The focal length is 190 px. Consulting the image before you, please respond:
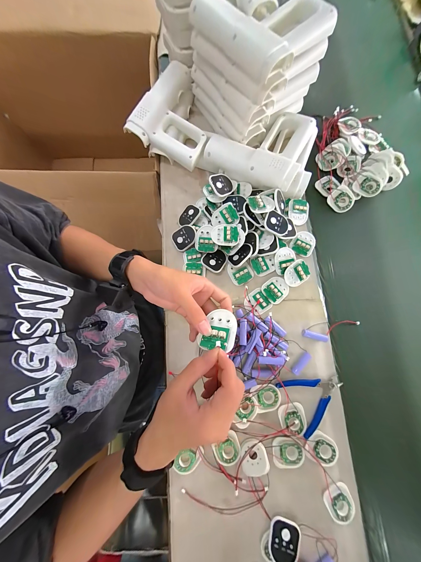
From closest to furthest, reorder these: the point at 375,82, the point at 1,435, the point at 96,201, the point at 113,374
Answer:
the point at 1,435
the point at 113,374
the point at 96,201
the point at 375,82

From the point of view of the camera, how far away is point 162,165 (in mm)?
481

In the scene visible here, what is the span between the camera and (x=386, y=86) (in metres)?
0.611

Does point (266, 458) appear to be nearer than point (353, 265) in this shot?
Yes

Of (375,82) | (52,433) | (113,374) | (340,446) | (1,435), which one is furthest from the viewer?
(375,82)

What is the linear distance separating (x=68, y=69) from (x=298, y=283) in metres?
1.015

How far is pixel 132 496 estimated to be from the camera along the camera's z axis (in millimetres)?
238

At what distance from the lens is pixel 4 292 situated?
179 mm

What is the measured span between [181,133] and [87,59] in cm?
50.0

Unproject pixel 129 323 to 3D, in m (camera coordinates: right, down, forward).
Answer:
(-0.166, 0.087, 0.389)

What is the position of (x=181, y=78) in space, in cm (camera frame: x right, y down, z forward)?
(-6.6, -46.0, 43.4)

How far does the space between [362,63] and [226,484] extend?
3.944ft

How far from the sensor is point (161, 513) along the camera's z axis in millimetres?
722

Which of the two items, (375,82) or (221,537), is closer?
(221,537)

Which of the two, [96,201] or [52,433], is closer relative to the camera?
[52,433]

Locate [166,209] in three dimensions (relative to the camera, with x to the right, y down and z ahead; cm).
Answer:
(-10.6, -17.1, 45.5)

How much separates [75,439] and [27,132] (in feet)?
3.977

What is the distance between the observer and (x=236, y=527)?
33.6 centimetres

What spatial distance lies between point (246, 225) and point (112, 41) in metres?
0.693

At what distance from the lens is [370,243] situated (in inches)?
24.60

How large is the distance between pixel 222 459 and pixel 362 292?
0.673 m

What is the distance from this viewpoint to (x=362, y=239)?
2.073 ft

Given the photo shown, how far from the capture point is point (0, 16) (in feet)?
2.123
